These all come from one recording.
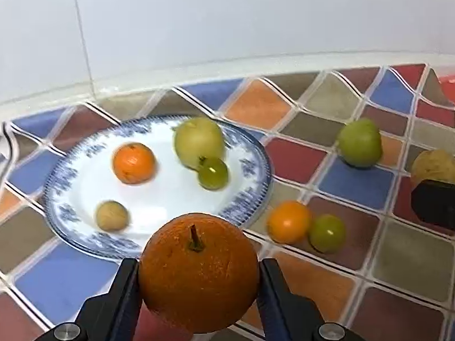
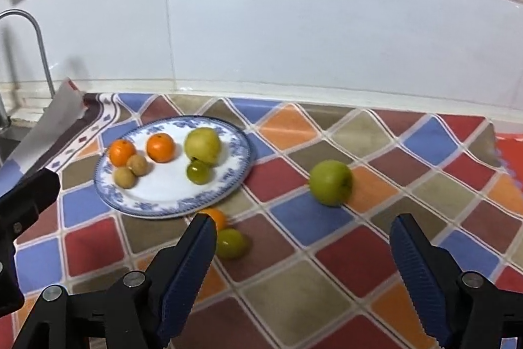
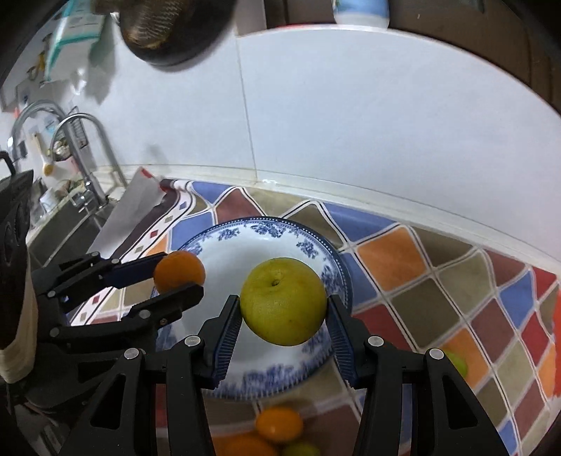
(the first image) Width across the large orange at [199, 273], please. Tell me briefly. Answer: Something like 0.039 m.
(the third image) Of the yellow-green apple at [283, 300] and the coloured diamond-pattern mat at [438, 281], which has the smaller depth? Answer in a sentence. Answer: I'd say the yellow-green apple.
